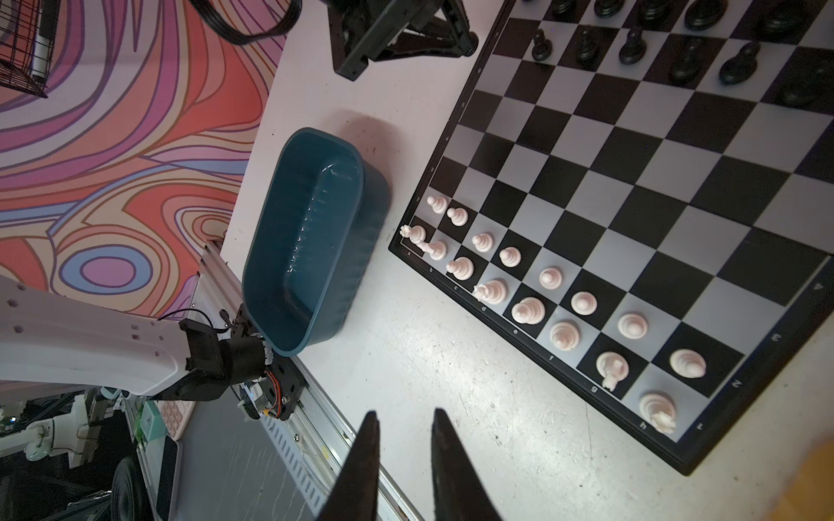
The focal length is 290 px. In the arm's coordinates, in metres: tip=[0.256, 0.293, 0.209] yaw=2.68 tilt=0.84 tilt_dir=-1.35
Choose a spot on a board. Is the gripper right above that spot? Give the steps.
Board: at (661, 189)
Where the gripper would land: (523, 353)
Gap right in the picture ~ 0.097 m
Gap up in the picture ~ 0.110 m
Picture right, in the arm's axes = (cos(yaw), sin(yaw)) = (cos(2.68), sin(2.68)) = (-0.895, 0.445)
Picture up, in the arm's axes = (-sin(yaw), cos(yaw)) = (-0.445, -0.895)
Move = gap right * picture right + gap up * picture up = 0.097 * (-0.895, 0.445) + 0.110 * (-0.445, -0.895) = (-0.136, -0.055) m
Goal = tip + move = (0.256, 0.293) + (-0.136, -0.055) = (0.120, 0.238) m
Length of the move = sqrt((-0.136)**2 + (-0.055)**2) = 0.147 m
Lined up (within 0.02 m)? 0.147 >= 0.02, so no
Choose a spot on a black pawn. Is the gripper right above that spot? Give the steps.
Black pawn: at (739, 67)
Where the gripper would land: (523, 353)
Gap right in the picture ~ 0.138 m
Gap up in the picture ~ 0.170 m
Picture right, in the arm's axes = (cos(yaw), sin(yaw)) = (cos(2.68), sin(2.68)) = (-0.895, 0.445)
Picture up, in the arm's axes = (-sin(yaw), cos(yaw)) = (-0.445, -0.895)
Move = gap right * picture right + gap up * picture up = 0.138 * (-0.895, 0.445) + 0.170 * (-0.445, -0.895) = (-0.199, -0.091) m
Goal = tip + move = (0.256, 0.293) + (-0.199, -0.091) = (0.057, 0.202) m
Length of the move = sqrt((-0.199)**2 + (-0.091)**2) = 0.219 m
Lined up (within 0.02 m)? 0.219 >= 0.02, so no
